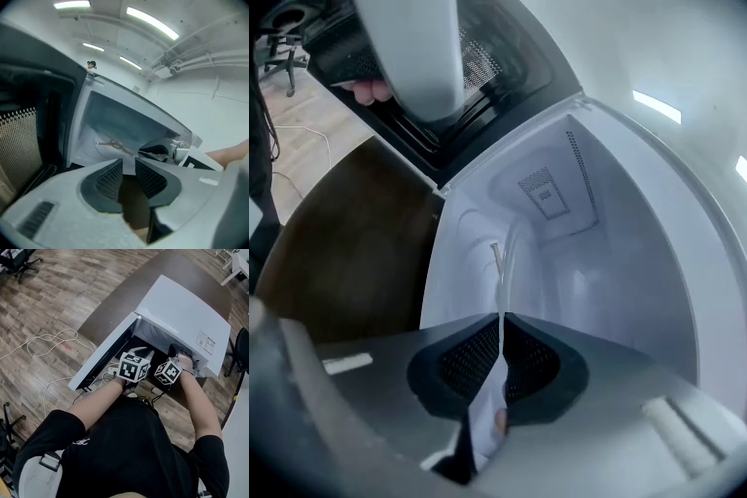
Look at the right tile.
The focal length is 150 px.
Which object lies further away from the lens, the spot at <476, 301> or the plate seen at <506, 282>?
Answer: plate seen at <506, 282>
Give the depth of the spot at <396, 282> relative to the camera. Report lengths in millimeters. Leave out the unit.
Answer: 152
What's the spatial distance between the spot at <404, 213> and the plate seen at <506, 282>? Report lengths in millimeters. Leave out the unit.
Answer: 185
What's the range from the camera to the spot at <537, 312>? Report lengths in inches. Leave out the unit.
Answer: 11
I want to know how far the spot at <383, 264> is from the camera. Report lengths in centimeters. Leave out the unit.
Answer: 15
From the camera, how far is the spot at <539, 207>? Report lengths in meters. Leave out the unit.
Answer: 0.28
